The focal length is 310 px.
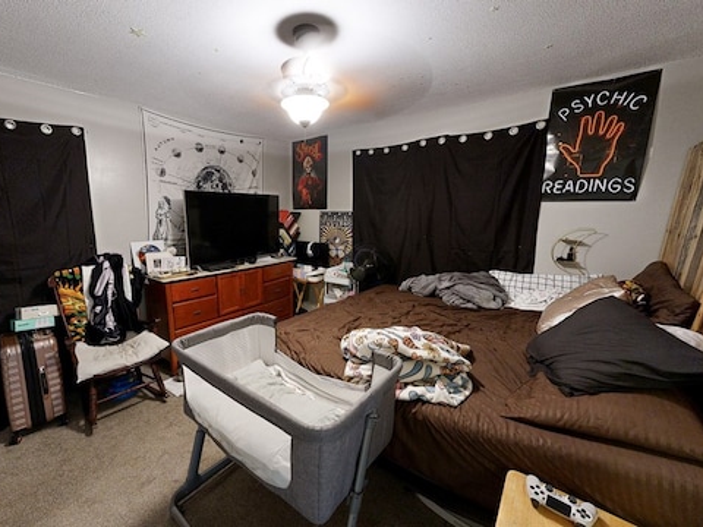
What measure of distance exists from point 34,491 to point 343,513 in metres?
1.54

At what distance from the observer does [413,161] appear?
321cm

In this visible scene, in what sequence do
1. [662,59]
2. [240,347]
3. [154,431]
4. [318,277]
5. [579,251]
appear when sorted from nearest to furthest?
[240,347] < [154,431] < [662,59] < [579,251] < [318,277]

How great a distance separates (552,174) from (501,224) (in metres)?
0.50

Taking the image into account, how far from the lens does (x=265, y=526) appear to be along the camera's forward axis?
1341 mm

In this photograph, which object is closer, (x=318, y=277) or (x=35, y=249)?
(x=35, y=249)

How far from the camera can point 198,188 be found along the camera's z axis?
301 centimetres

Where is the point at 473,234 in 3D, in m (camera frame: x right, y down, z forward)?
(1.04, -0.26, 3.02)

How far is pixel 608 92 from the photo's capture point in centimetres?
248

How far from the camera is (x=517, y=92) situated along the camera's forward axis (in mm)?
2708

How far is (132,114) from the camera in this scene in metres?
2.40

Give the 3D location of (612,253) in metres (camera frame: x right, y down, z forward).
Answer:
(1.88, -0.07, 2.66)

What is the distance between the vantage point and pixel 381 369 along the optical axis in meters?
1.22

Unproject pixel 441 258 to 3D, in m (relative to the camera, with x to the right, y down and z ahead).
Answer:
(0.81, -0.05, 3.20)

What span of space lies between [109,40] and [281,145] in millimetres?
2510

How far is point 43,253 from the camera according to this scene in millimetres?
1897

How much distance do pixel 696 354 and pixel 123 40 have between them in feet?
9.18

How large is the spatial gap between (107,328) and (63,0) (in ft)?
6.26

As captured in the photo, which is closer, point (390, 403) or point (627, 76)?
point (390, 403)

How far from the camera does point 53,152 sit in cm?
191

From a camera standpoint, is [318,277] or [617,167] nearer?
[617,167]

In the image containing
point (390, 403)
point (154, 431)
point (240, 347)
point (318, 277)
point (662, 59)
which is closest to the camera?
point (390, 403)

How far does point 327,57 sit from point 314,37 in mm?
297
